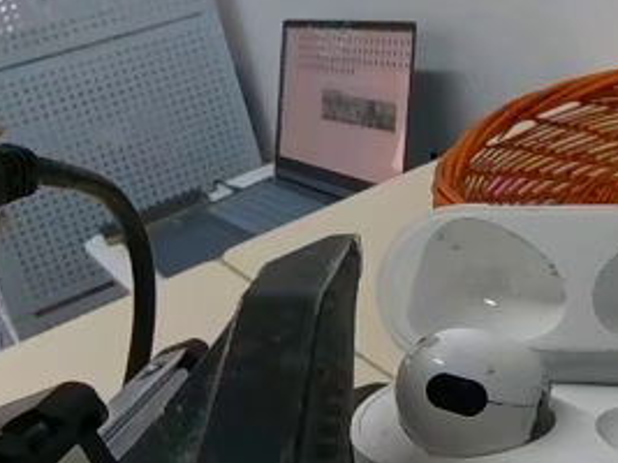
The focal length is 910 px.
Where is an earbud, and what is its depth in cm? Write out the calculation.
Position in the image: (471, 387)
Edges: (396, 392), (547, 392)
Size in pixels = 547 - 396 = 151 px
True size ≈ 1.9 cm
Depth = focal length × true size / size in pixels = 910 × 1.9 / 151 = 11.5 cm
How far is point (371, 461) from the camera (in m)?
0.116
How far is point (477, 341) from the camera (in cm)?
11.7
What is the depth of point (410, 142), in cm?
98.5
